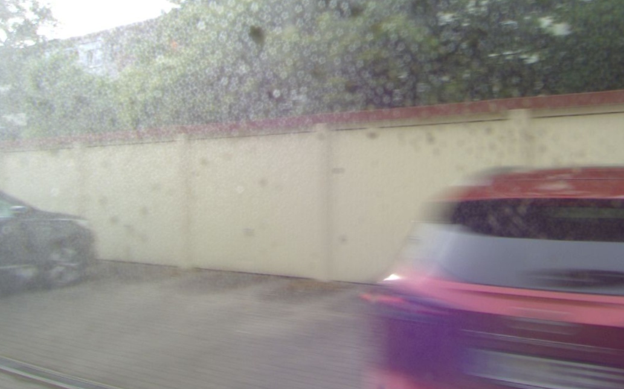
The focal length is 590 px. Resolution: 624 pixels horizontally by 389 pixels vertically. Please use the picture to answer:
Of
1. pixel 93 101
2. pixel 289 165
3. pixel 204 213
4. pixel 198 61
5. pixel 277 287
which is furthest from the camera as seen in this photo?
pixel 93 101

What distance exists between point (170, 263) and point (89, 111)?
11.4 metres

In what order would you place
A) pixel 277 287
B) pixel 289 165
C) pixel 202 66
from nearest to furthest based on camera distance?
pixel 277 287, pixel 289 165, pixel 202 66

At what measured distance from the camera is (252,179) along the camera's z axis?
9576 millimetres

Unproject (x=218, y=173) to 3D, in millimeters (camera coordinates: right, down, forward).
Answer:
(-1556, -328, 9970)

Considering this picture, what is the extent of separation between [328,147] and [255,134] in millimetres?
1407

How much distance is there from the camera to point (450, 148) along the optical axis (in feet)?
25.4

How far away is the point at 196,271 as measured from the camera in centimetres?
995

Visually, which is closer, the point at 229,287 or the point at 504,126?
the point at 504,126

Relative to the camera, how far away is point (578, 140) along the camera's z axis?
6879mm

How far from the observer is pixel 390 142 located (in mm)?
8223

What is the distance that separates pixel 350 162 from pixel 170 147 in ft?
12.1

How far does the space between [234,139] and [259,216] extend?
4.36 ft

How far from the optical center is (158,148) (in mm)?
10738

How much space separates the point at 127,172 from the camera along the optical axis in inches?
442

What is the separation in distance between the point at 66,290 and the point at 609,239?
316 inches

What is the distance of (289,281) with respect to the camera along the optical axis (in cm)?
892

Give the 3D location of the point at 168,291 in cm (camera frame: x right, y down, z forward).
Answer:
(-201, 131, 839)

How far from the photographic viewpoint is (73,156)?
1211 cm

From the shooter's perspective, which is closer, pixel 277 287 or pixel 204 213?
pixel 277 287

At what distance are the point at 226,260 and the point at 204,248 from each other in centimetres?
53

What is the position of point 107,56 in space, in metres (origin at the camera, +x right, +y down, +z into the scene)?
(-14.89, -9.73, 43.41)

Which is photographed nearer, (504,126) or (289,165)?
(504,126)
